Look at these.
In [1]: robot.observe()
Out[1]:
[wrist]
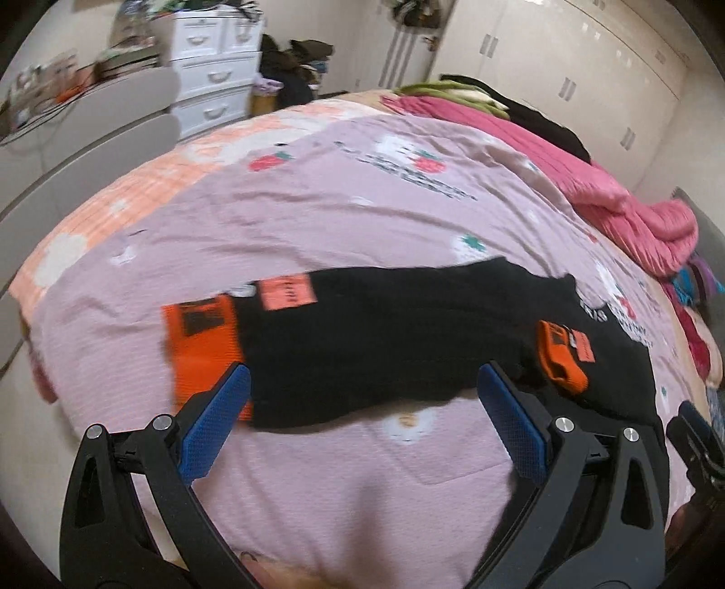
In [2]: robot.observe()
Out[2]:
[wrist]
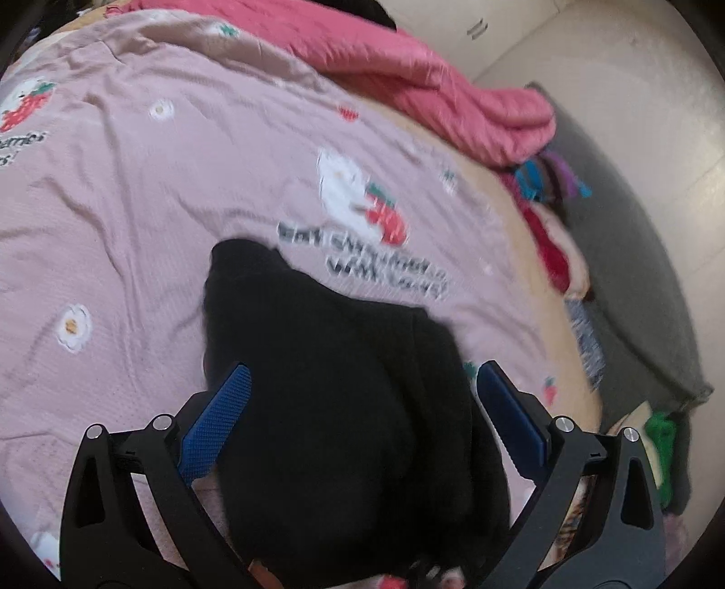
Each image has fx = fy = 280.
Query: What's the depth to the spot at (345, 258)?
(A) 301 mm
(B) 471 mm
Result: (A) 301 mm
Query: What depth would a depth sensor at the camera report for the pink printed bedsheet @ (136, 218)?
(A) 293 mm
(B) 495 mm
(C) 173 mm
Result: (C) 173 mm
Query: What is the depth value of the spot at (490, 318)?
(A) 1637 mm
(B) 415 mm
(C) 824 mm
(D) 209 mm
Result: (B) 415 mm
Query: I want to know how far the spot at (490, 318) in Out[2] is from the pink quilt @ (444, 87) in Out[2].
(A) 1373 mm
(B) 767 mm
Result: (B) 767 mm
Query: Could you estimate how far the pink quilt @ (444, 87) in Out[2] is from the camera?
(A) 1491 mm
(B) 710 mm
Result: (B) 710 mm
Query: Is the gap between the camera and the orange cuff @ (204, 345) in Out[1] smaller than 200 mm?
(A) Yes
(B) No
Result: (A) Yes
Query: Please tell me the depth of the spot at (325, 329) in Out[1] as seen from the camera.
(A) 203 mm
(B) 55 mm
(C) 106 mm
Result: (A) 203 mm
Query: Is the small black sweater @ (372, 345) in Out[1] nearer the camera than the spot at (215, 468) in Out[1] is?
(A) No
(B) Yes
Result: (A) No
